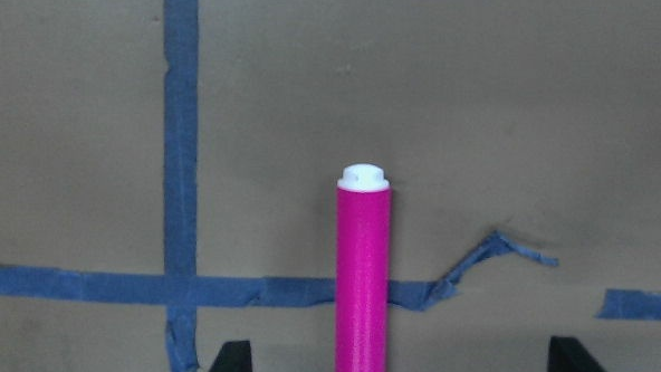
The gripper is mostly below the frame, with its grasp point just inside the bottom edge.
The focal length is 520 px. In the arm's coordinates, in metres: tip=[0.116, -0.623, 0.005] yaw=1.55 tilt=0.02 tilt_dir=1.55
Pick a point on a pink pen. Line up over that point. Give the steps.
Pink pen: at (363, 187)
Going straight down, the gripper lands at: (396, 346)
Offset right in the picture ≈ -0.010 m
Offset up in the picture ≈ 0.054 m
Picture right, in the arm's axes = (cos(yaw), sin(yaw)) = (cos(1.55), sin(1.55)) = (0.021, 1.000)
Picture up, in the arm's axes = (-sin(yaw), cos(yaw)) = (-1.000, 0.021)
Move = offset right × picture right + offset up × picture up = -0.010 × (0.021, 1.000) + 0.054 × (-1.000, 0.021) = (-0.054, -0.009) m
Target = tip + move = (0.116, -0.623) + (-0.054, -0.009) = (0.062, -0.632) m
Distance to move = √((-0.054)² + (-0.009)²) = 0.055 m
Lined up already (within 0.02 m)? 0.055 ≥ 0.02, so no
